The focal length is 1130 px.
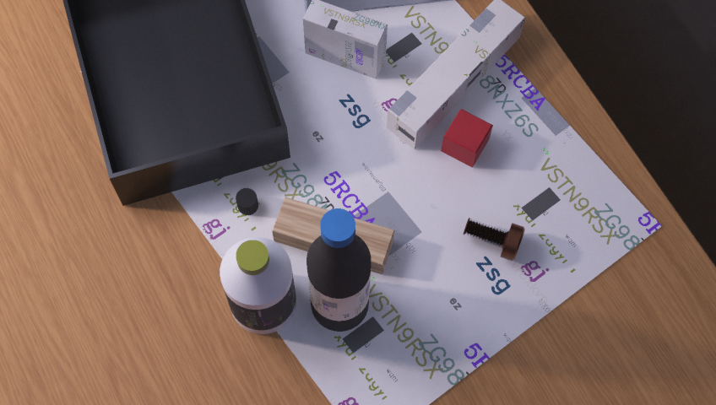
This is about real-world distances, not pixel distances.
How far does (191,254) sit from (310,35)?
27.2 centimetres

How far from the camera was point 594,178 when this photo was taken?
1231mm

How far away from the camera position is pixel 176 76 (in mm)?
1270

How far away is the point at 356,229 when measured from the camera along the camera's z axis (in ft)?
3.84

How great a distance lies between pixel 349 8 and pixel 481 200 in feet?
0.91

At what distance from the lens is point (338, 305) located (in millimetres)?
1079

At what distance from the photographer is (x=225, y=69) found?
1.27m

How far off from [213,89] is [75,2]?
0.650 feet

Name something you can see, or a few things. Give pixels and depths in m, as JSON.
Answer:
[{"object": "box", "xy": [344, 38], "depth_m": 1.217}, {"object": "bolt", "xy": [498, 236], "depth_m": 1.177}]

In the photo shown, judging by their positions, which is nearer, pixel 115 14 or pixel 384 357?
pixel 384 357

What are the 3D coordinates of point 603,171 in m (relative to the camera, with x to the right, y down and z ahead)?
(0.267, -0.034, 1.234)

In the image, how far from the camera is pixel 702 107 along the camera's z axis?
1513 mm

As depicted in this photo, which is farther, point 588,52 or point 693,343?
point 588,52

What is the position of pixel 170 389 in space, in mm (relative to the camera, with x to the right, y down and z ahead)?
(-189, 189, 1143)

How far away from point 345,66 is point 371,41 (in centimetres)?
7.7

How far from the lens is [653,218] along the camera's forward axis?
3.983ft

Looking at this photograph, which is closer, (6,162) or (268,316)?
(268,316)

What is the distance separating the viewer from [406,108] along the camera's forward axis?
1.21 metres
